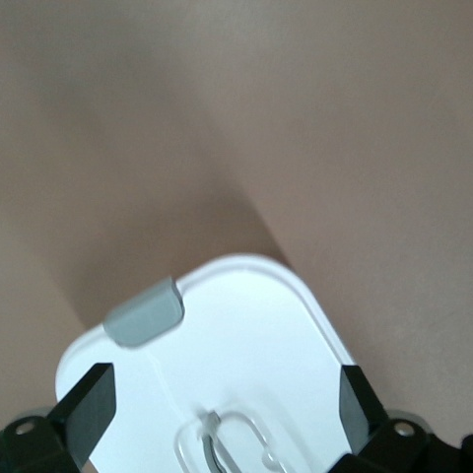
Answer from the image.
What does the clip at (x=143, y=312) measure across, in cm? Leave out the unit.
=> 3.6
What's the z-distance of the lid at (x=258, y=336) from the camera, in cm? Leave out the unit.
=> 28.7
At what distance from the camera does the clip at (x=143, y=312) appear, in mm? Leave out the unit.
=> 285
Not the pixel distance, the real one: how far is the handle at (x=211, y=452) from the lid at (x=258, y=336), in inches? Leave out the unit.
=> 4.1
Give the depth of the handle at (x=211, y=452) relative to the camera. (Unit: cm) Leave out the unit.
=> 30.1
